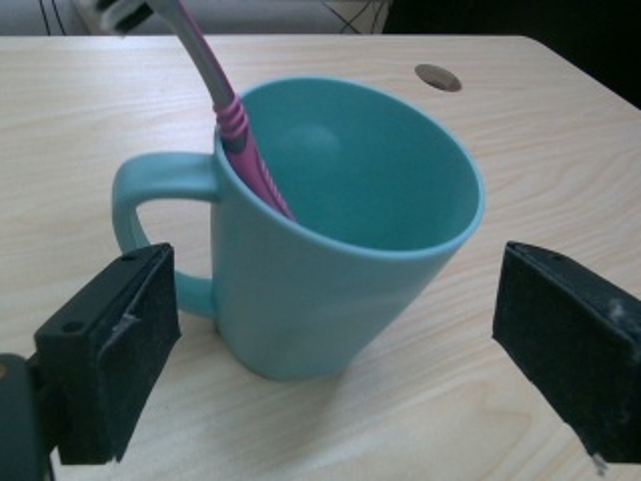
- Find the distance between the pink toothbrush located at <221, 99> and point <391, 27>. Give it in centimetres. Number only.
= 149.8
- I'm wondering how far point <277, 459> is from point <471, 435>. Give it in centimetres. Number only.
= 8.9
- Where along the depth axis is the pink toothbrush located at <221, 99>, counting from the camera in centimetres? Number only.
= 11.2
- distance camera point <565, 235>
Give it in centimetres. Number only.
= 31.7
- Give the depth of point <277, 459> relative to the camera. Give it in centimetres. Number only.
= 16.6
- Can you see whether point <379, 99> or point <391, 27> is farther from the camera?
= point <391, 27>
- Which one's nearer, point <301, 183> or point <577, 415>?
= point <577, 415>
